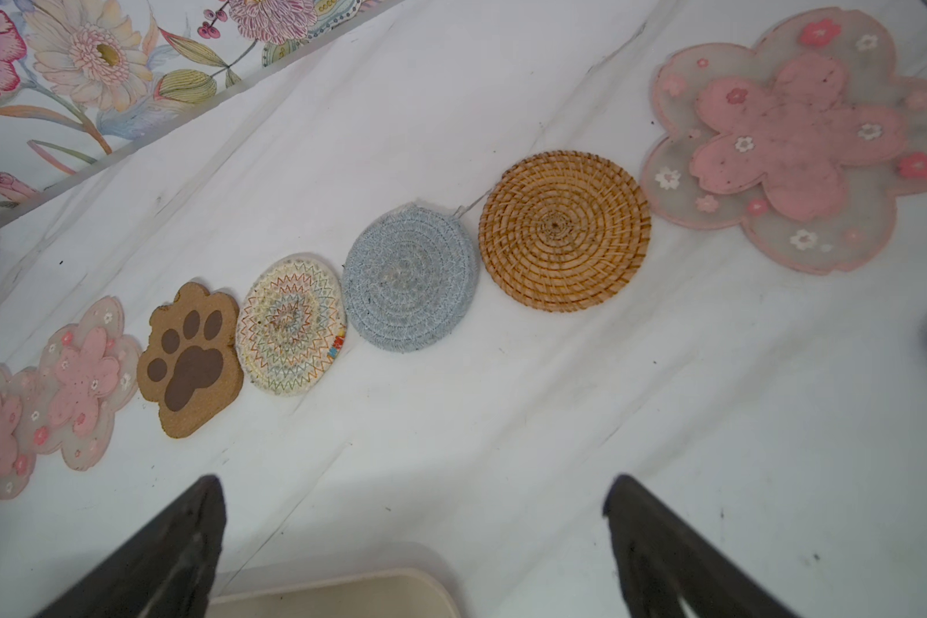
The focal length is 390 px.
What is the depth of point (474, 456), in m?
0.250
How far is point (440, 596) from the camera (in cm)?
22.7
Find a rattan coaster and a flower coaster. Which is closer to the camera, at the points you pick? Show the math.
Rattan coaster: pixel (566, 212), depth ≈ 26.2 cm
Flower coaster: pixel (87, 359), depth ≈ 39.8 cm
Depths: 26.2 < 39.8
Closer to the camera: rattan coaster
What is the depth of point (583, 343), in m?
0.243
